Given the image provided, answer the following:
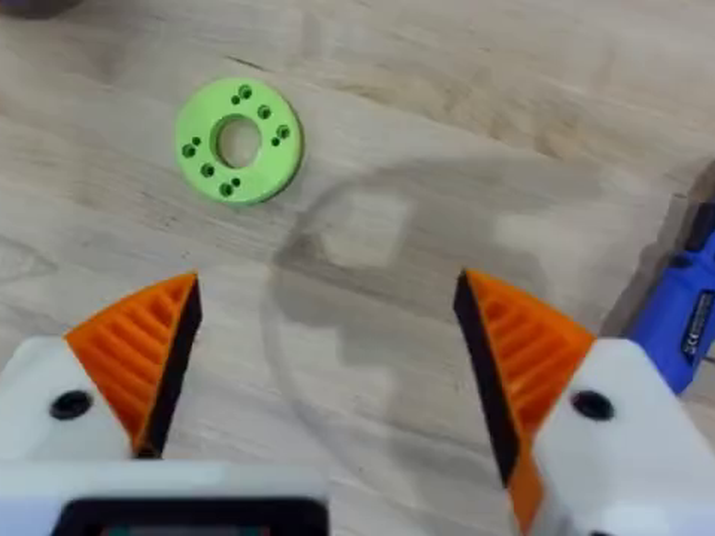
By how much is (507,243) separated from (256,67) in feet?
0.73

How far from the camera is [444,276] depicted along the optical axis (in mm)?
410

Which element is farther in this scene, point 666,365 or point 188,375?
point 188,375

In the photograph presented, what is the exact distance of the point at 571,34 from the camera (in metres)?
0.39

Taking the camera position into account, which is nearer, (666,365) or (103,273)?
(666,365)

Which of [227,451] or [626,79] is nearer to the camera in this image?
[626,79]

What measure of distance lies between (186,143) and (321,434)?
240mm

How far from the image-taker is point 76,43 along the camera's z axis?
387mm

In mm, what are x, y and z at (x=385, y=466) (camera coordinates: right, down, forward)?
(21, 154, 426)

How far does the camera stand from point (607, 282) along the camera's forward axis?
0.41m

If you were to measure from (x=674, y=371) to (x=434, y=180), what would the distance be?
0.662 ft

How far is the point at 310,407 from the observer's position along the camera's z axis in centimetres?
42.1

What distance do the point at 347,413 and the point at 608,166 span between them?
26.3 centimetres

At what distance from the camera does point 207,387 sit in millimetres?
418

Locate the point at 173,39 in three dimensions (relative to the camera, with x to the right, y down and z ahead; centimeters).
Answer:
(-13.5, -16.7, 38.8)

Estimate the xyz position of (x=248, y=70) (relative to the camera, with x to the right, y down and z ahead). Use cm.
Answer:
(-8.0, -14.4, 39.1)

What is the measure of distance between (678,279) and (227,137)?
12.75 inches

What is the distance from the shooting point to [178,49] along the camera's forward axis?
0.39 meters

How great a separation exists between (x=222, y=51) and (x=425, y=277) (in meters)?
0.22

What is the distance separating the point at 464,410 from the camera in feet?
1.38

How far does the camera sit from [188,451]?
42.4 cm
